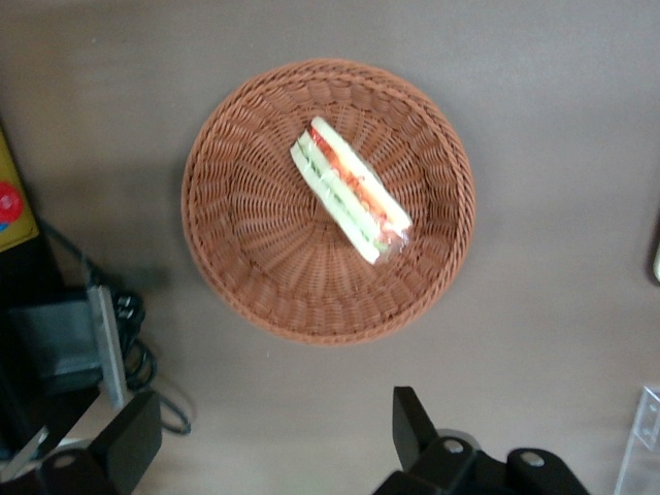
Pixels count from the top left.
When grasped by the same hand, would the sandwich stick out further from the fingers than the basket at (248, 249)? no
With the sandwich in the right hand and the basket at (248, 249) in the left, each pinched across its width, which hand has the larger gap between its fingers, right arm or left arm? left arm
